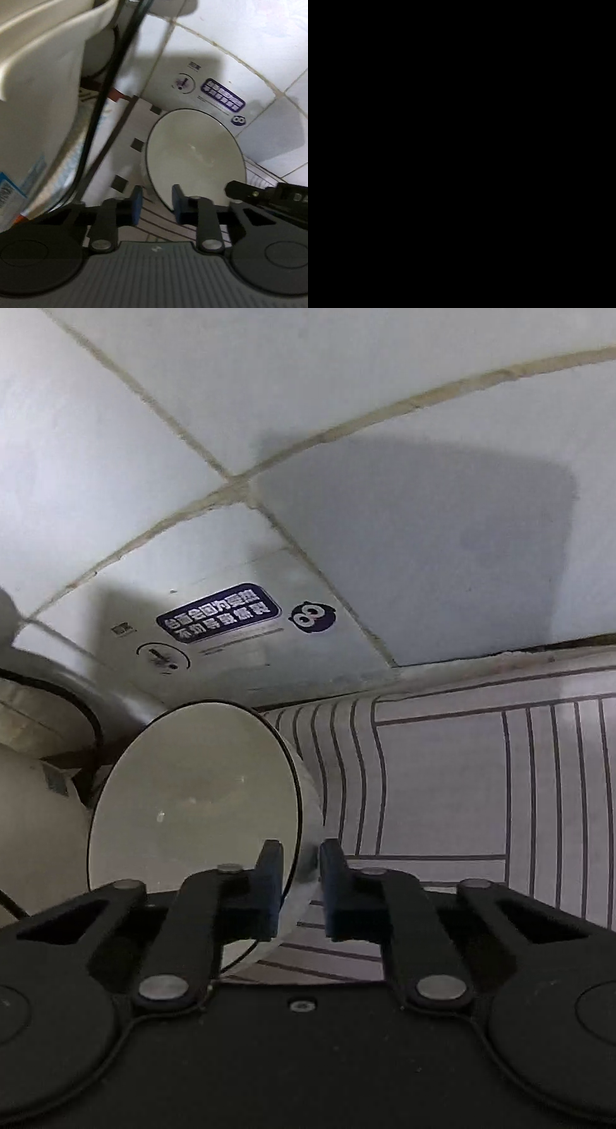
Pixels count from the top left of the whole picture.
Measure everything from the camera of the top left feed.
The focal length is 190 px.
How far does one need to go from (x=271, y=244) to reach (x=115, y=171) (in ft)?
0.54

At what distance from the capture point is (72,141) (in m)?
0.20

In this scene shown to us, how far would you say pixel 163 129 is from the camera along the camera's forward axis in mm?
180

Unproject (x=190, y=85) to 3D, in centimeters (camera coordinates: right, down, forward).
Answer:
(4.5, -8.5, 22.3)

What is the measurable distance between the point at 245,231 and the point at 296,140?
0.807ft

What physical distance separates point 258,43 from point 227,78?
2.33 inches

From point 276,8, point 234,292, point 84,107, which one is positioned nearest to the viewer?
point 234,292

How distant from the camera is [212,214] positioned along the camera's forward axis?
0.272 feet

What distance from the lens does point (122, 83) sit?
24.9cm

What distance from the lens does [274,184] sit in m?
0.28

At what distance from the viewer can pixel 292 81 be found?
0.17m

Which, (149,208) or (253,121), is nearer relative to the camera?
(149,208)

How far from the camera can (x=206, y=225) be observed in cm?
7.4

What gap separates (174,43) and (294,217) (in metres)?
0.20

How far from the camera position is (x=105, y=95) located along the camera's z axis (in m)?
0.10

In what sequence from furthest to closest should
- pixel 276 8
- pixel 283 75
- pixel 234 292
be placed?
pixel 283 75 > pixel 276 8 > pixel 234 292

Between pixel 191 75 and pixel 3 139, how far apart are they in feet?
0.67

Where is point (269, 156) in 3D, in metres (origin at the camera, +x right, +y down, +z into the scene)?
(0.191, 0.005, 0.272)

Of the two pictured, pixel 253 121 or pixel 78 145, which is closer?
pixel 78 145

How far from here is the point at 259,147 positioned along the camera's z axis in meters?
0.27

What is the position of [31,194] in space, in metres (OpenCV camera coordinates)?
(-0.104, 0.035, 0.135)

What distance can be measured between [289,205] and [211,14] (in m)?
0.18

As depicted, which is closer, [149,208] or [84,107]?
[149,208]
